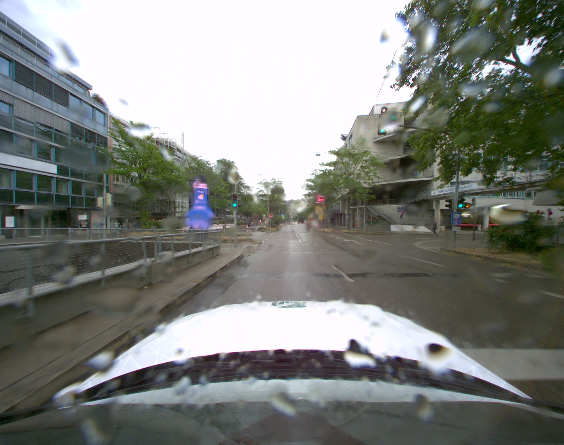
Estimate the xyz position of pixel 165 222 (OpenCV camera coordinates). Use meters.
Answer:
(-17.71, 0.21, 30.89)

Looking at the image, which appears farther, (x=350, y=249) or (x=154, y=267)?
(x=350, y=249)

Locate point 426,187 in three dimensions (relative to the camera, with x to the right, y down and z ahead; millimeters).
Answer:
(24151, -5737, 36307)

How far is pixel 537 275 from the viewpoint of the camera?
6.09 m

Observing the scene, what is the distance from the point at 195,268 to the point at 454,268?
8480mm

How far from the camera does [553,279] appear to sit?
572cm

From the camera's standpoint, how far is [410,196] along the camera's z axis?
3599 cm

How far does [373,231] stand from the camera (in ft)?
109

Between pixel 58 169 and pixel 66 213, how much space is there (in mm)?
4625

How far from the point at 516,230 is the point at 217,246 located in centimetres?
1258

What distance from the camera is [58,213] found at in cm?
2253

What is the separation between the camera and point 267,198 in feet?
144

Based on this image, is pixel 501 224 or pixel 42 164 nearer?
pixel 501 224

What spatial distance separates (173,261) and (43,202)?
983 inches

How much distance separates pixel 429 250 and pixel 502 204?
32.7m

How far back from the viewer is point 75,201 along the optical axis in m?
23.5

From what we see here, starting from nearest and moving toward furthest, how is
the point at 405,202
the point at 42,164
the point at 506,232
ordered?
the point at 506,232 → the point at 42,164 → the point at 405,202

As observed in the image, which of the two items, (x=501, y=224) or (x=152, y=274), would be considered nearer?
(x=152, y=274)

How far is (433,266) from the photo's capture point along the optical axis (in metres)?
7.49

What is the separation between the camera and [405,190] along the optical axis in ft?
145

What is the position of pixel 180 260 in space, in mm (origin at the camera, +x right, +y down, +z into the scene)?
(-3107, 1155, 6243)

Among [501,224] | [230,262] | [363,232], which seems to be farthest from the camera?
[363,232]

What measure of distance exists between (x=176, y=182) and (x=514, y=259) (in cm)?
3268
